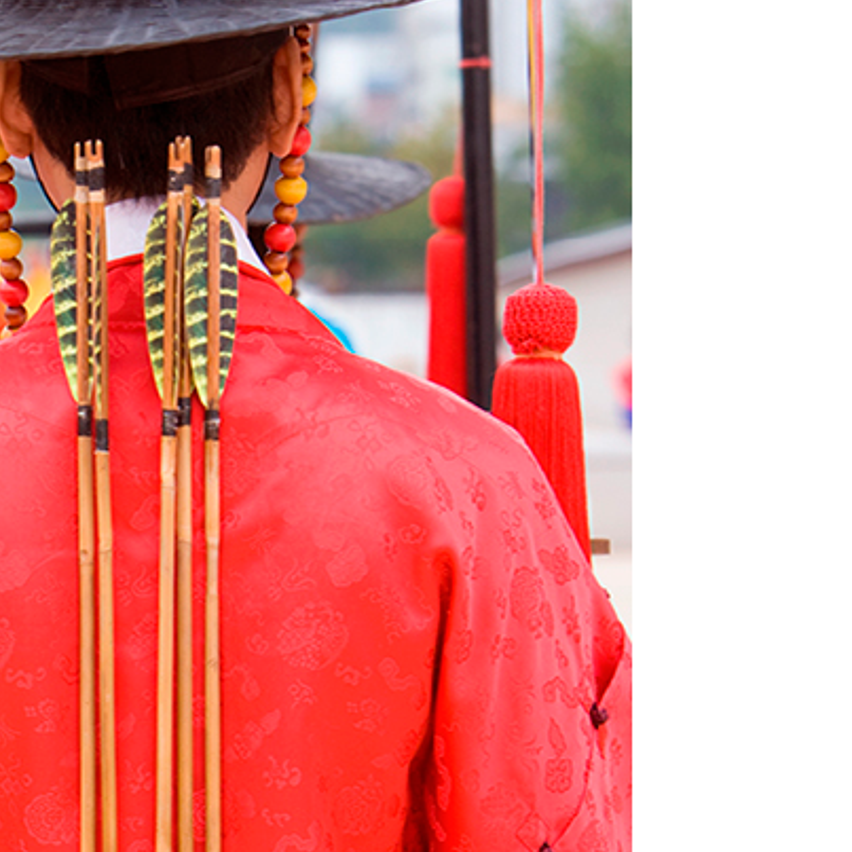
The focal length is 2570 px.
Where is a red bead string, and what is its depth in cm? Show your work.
Location: (292, 180)
Edge pixels: (282, 288), (311, 26)
Span in pixels = √((311 - 282)² + (288 - 26)²) = 264 px
Actual span ≈ 17.9 cm
Depth = focal length × actual span / span in pixels = 2570 × 17.9 / 264 = 174.3 cm
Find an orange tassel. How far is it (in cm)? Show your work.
Location: (546, 394)
Edge pixels: (527, 288), (586, 557)
Span in pixels = √((586 - 527)² + (557 - 288)²) = 275 px
Actual span ≈ 20.9 cm
Depth = focal length × actual span / span in pixels = 2570 × 20.9 / 275 = 195.3 cm
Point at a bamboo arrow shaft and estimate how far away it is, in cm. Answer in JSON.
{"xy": [104, 692], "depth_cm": 162.2}
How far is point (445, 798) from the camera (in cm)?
168.0
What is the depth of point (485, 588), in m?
1.63
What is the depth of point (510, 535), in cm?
164.3
